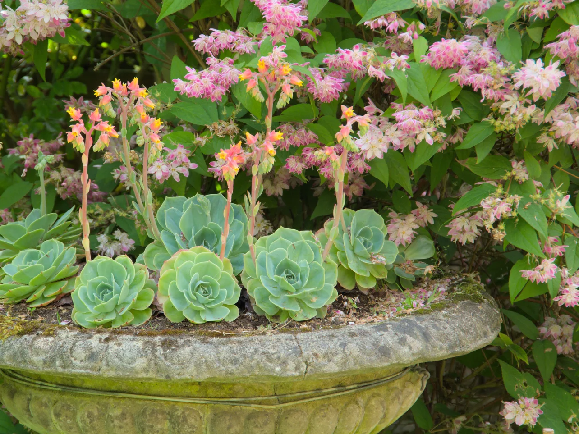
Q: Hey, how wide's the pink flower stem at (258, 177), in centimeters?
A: Probably around 0.9 centimeters.
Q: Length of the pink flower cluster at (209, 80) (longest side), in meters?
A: Best guess, 0.078 meters.
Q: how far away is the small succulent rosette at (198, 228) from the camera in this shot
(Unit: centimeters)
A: Estimated at 114.0 centimeters.
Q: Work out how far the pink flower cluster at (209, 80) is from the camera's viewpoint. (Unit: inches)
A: 43.1 inches, roughly.
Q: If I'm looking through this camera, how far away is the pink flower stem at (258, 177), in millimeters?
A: I'd estimate 1109 millimeters.
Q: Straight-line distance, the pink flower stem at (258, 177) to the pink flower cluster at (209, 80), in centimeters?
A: Straight line: 12.5 centimeters.
